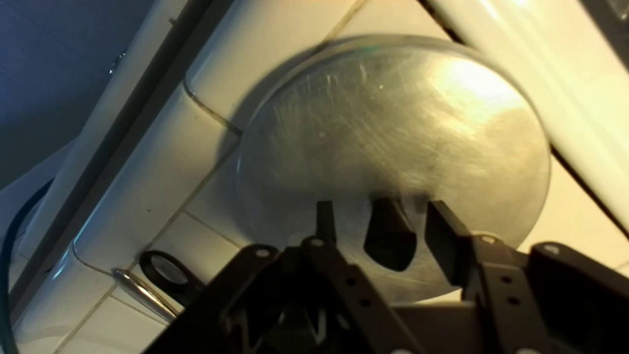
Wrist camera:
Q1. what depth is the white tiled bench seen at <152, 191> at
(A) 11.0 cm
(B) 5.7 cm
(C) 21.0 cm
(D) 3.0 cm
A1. C

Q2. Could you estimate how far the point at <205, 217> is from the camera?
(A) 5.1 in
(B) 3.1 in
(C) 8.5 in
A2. C

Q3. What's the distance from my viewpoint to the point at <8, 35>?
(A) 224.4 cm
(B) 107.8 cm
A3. B

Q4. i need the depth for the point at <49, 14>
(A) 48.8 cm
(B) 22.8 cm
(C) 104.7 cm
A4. C

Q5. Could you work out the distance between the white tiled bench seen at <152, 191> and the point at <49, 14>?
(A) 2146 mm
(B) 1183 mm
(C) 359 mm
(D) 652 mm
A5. B

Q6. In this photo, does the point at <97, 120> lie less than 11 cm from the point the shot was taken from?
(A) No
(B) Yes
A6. A

